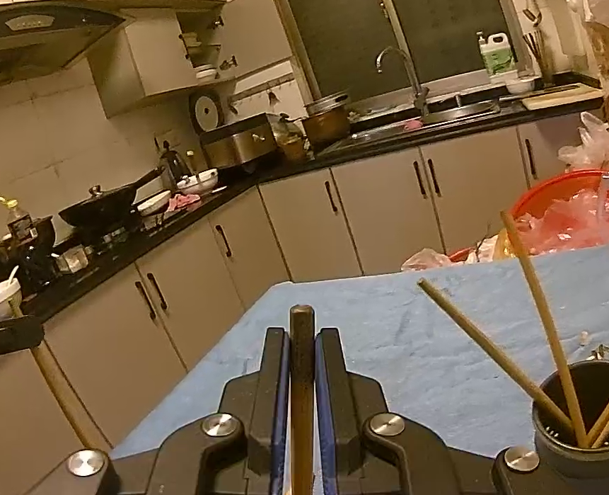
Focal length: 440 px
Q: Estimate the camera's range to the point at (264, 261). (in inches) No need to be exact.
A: approx. 72 in
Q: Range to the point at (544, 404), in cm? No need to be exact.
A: approx. 23 cm
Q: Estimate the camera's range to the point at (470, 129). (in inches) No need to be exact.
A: approx. 55 in
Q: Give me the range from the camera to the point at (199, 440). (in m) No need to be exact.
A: approx. 0.07 m
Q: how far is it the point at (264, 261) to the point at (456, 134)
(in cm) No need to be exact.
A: approx. 94 cm
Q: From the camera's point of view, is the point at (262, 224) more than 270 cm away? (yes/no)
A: no
